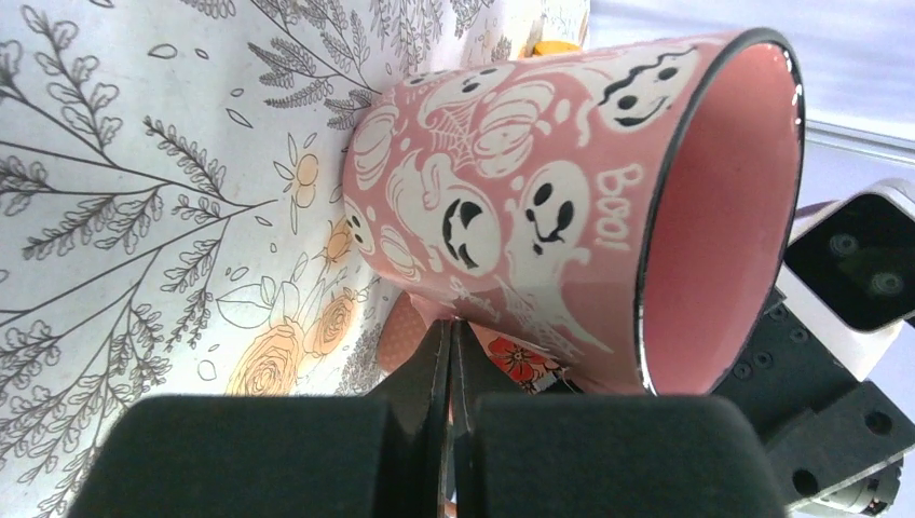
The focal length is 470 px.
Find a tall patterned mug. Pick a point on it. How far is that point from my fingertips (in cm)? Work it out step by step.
Where the fingertips would meet: at (452, 322), depth ≈ 14.9 cm
Tall patterned mug: at (570, 182), depth ≈ 9.3 cm
Ahead = object depth - fingertip depth = 9.3 - 14.9 = -5.6 cm
Right of the fingertips ≈ 2.4 cm
Down from the fingertips ≈ -3.5 cm
Straight-line distance = sqrt(ahead^2 + right^2 + down^2) = sqrt((-5.6)^2 + 2.4^2 + (-3.5)^2) = 7.0 cm
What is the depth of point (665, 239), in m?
0.134
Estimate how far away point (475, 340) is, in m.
0.119
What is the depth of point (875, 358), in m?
0.164
